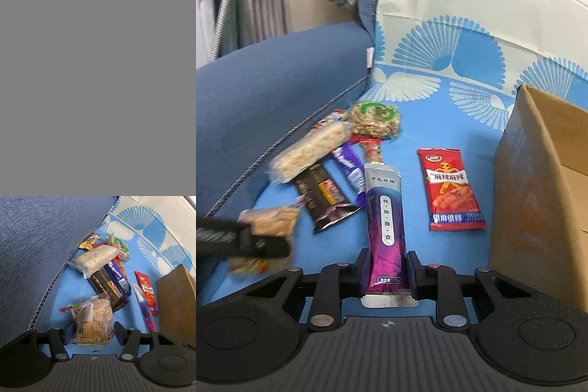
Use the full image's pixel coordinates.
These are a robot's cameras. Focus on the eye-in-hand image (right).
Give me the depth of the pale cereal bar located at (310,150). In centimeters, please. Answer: about 26.4 cm
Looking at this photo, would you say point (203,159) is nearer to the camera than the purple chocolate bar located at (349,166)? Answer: yes
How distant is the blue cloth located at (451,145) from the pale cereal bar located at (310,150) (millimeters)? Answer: about 219 mm
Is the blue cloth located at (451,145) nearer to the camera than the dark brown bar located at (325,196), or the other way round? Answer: the dark brown bar
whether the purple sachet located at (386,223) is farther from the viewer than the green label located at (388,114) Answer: no
